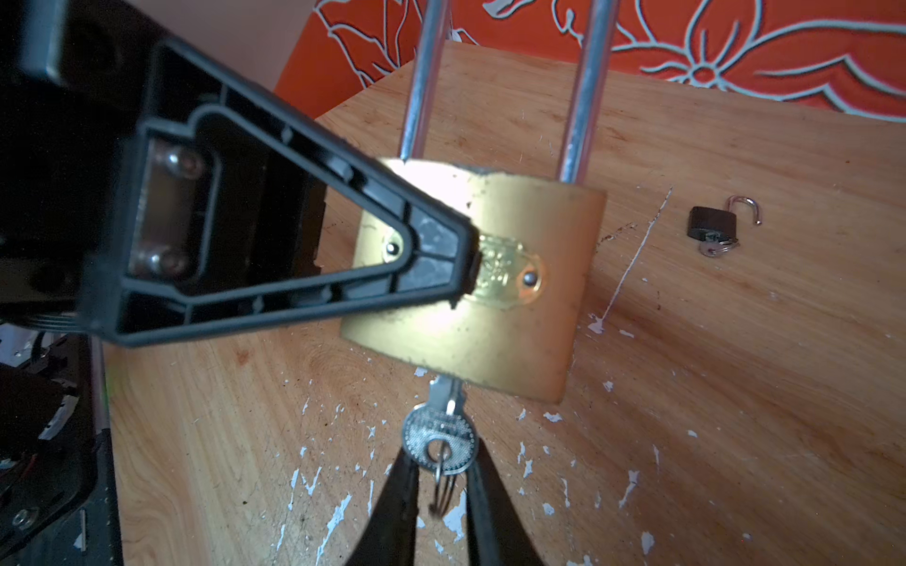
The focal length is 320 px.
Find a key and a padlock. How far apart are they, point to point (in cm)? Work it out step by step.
Key: pixel (439, 421), depth ≈ 8.2 cm
Padlock: pixel (495, 340), depth ≈ 7.0 cm
Gap in the image plane ≈ 2.5 cm
Depth gap = 8.2 - 7.0 = 1.2 cm
Distance = √(gap in the image plane² + depth gap²) = √(2.5² + 1.2²) = 2.8 cm
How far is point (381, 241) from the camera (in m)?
0.077
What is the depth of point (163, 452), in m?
0.256
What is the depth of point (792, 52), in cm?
35.3
